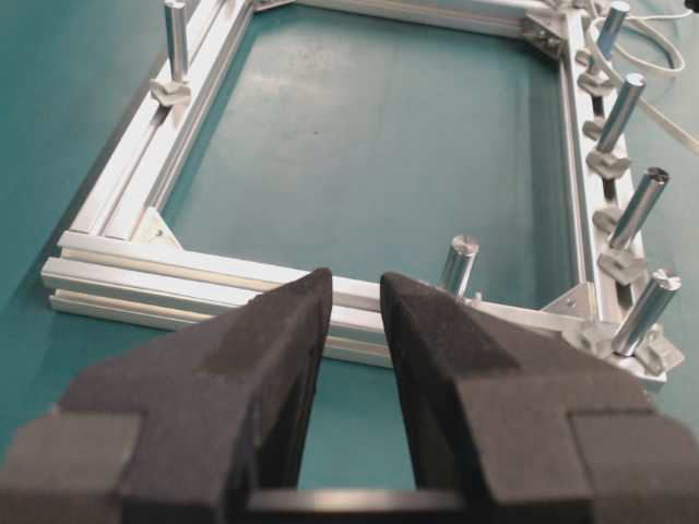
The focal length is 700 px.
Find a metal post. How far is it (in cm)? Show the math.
Pixel: (663, 284)
Endpoints: (635, 305), (656, 320)
Apparent span = sqrt((656 - 635)^2 + (320 - 305)^2) = 26 px
Actual span ≈ 1.1 cm
Depth = focal length * actual span / apparent span = 700 * 1.1 / 26 = 29.6 cm
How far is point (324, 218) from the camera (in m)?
0.420
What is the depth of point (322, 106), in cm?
49.3
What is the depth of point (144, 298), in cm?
34.6
